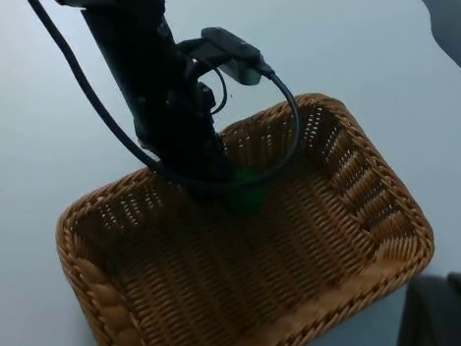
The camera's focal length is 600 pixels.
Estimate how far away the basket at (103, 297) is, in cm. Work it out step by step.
Real span ≈ 29.5 cm
Edges: (88, 323), (399, 179)
Span in pixels = sqrt((399 - 88)^2 + (323 - 179)^2) = 343 px
Distance from the camera = focal length * real span / span in pixels = 600 * 29.5 / 343 = 51.6 cm
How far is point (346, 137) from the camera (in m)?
0.564
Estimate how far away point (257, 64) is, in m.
0.492
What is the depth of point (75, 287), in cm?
48.1
